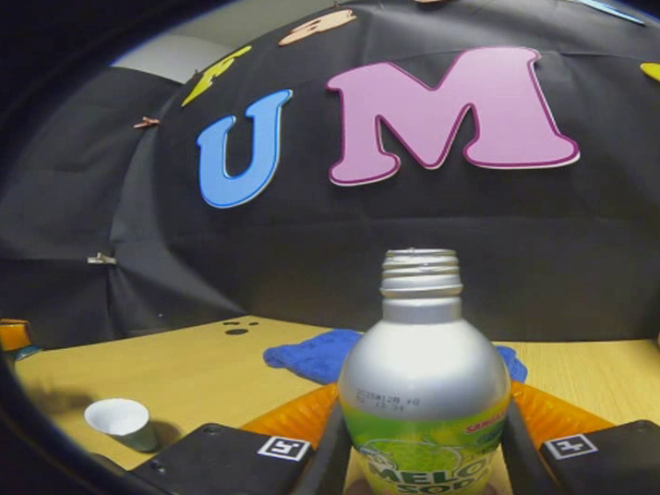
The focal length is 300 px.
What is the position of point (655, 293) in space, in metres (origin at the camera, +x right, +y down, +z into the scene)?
(0.449, 0.063, 0.213)

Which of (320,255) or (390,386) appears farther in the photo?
(320,255)

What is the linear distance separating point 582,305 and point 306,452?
16.81 inches

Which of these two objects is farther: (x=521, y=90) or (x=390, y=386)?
(x=521, y=90)

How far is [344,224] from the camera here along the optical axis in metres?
0.490

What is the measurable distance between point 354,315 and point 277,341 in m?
0.162

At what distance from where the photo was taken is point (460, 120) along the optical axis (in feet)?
1.162

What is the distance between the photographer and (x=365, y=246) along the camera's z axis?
1.562 feet

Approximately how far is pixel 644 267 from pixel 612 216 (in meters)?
0.102

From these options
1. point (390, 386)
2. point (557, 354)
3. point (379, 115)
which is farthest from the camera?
point (379, 115)

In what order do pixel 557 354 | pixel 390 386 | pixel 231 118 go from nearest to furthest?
1. pixel 390 386
2. pixel 557 354
3. pixel 231 118

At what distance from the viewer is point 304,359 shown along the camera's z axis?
0.383 meters

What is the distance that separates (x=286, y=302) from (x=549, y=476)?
59.6 cm

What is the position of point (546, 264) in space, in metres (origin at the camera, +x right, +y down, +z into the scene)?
(0.292, 0.022, 0.319)

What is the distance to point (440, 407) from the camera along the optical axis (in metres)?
0.070

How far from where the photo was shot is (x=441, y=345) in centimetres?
8.0

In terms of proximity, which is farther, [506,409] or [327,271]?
[327,271]

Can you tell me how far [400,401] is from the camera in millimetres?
74

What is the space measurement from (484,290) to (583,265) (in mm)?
156

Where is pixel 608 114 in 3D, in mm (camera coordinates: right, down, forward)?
(354, -236, 227)

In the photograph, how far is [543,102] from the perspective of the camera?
28.2 cm

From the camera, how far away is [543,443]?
0.051m

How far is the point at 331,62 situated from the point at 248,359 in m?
0.629
